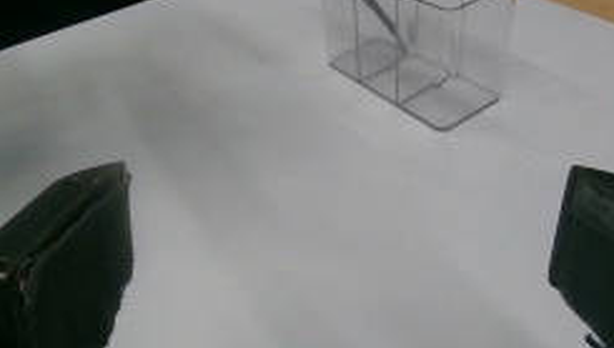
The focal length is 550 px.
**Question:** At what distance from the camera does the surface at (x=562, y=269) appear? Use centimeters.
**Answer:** Maybe 8.6 cm.

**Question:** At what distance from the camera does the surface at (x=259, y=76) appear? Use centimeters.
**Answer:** Maybe 43.4 cm.

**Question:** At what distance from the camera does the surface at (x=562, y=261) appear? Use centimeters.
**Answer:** Maybe 8.6 cm.

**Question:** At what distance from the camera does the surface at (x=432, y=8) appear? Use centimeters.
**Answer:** Maybe 30.6 cm.

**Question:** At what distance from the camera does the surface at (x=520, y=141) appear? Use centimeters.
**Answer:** Maybe 34.4 cm.

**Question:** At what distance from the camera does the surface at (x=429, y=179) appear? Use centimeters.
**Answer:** Maybe 32.8 cm.

